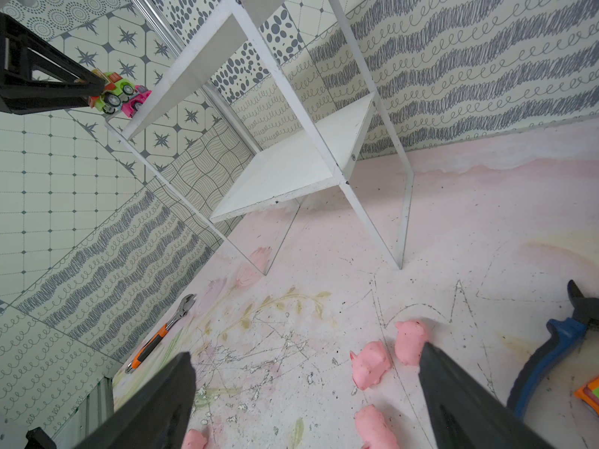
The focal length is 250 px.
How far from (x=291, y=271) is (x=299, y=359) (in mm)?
167

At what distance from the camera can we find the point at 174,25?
692 millimetres

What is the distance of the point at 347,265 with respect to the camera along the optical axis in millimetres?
410

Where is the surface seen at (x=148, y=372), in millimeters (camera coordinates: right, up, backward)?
(-323, -296, -552)

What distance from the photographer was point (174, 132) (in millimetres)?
742

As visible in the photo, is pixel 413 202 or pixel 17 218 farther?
pixel 17 218

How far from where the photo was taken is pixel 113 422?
0.214 ft

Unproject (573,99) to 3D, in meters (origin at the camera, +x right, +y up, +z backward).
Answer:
(0.388, 0.164, -0.342)

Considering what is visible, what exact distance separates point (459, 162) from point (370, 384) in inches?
13.87

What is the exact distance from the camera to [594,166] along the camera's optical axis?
0.919ft

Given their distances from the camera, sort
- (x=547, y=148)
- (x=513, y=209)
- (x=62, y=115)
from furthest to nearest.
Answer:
(x=62, y=115), (x=547, y=148), (x=513, y=209)

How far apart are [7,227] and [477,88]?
0.940 metres

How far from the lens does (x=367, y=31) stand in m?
0.431

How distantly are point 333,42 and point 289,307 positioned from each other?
0.469 m

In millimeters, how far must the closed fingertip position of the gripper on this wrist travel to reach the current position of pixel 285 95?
203

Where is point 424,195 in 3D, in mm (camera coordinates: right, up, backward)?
(207, 44, -410)

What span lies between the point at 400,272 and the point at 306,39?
1.516ft

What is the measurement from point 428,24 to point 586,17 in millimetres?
179

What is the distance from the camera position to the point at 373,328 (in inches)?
12.33

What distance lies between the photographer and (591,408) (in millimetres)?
176

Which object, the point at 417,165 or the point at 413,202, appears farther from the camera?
the point at 417,165

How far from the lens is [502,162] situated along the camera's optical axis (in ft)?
1.181

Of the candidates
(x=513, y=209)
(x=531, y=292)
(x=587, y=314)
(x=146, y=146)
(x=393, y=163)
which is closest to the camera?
(x=587, y=314)

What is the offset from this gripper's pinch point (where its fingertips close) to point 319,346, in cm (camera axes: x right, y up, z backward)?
(2.5, -10.5, -24.7)

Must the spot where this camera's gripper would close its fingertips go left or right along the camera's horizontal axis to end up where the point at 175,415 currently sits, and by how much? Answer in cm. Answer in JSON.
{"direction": "left", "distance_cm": 4.3}

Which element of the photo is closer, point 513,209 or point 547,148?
point 513,209

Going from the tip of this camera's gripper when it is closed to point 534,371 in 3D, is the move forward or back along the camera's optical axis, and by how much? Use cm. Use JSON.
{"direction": "forward", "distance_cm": 9.5}
